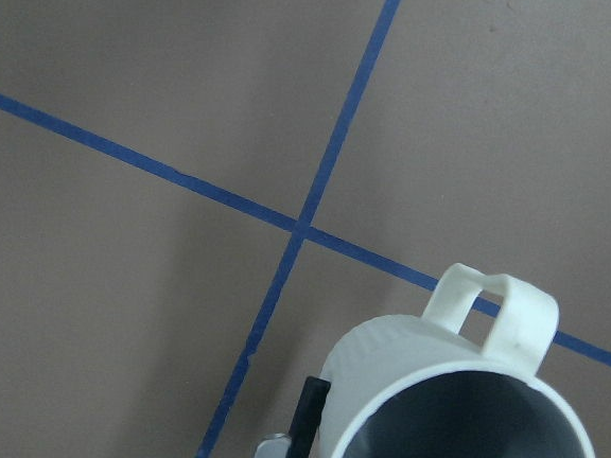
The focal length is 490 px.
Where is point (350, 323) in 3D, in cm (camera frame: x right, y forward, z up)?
(3.4, 36.7, -7.1)

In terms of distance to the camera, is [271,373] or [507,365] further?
[271,373]

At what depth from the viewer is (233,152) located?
36.0 centimetres

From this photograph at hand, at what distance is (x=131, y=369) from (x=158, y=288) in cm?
6.4

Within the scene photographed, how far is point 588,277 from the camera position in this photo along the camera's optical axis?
0.369m

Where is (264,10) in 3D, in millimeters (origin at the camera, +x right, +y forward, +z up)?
(-29, 356, 156)

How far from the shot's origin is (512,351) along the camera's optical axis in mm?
168

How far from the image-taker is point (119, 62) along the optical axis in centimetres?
35.5

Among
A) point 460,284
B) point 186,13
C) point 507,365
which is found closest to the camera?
point 507,365

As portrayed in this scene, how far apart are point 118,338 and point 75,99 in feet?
0.577

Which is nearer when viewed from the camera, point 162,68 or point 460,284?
point 460,284

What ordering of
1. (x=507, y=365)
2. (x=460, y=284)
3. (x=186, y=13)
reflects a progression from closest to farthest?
(x=507, y=365) < (x=460, y=284) < (x=186, y=13)

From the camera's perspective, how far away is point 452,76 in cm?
36.1

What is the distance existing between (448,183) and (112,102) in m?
0.250

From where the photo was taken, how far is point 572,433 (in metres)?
0.184

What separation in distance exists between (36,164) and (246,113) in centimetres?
15.5

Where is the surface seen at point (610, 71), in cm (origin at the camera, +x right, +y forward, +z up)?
(22.4, 36.3, 11.6)

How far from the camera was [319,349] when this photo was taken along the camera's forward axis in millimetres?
367

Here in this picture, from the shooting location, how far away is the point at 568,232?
368 millimetres

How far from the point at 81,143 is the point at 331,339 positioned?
23.1cm

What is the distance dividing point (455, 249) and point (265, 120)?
6.66 inches

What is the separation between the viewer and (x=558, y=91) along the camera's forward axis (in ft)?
1.190

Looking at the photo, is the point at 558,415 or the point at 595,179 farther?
the point at 595,179
